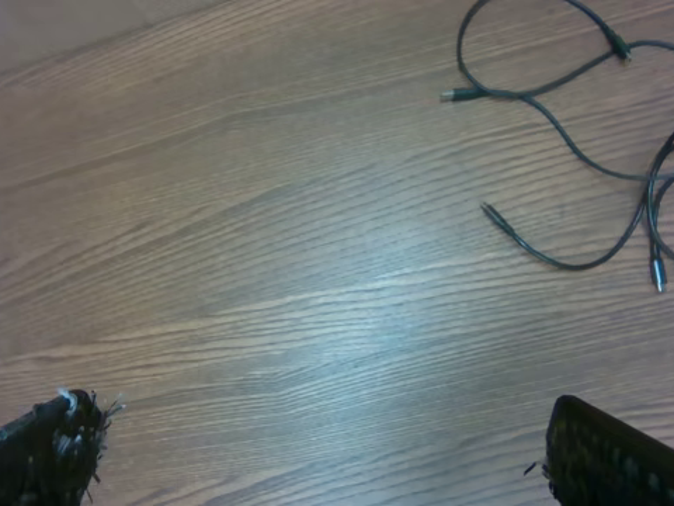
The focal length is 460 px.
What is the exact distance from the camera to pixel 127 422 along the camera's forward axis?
47.4 centimetres

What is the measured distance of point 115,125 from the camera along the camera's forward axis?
548 mm

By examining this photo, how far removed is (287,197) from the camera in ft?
1.618

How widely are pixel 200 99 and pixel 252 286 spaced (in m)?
0.236

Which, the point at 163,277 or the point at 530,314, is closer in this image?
the point at 530,314

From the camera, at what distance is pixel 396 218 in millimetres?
469

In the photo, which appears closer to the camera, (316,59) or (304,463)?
(304,463)

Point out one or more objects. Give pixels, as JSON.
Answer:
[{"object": "cables", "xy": [650, 211]}]

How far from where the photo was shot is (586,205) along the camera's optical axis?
1.448 feet

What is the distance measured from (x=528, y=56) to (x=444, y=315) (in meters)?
0.287

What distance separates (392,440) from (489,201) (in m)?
0.250

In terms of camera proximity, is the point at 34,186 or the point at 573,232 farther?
the point at 34,186

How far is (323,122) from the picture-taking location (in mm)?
503

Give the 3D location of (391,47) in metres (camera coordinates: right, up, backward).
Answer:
(0.060, 0.230, -0.508)

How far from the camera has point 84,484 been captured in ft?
0.287

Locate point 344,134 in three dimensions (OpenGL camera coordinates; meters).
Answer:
(0.008, 0.129, -0.497)

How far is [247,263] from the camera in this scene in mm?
486

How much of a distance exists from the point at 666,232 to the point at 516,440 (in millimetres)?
237
